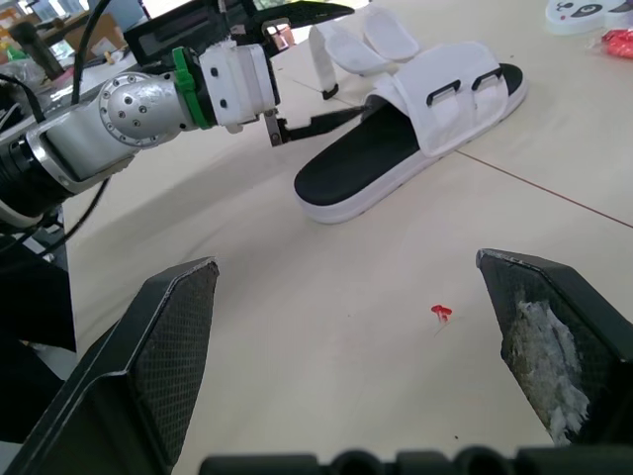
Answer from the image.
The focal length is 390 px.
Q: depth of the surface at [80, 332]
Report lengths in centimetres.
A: I'd say 35.0 cm.
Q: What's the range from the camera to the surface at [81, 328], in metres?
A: Approximately 0.355 m.
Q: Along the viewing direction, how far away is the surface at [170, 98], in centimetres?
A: Roughly 29.6 cm from the viewpoint.
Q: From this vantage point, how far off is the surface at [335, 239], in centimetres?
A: I'd say 32.1 cm.
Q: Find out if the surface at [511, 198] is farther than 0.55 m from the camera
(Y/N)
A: N
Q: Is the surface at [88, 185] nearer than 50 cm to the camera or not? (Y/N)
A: Y
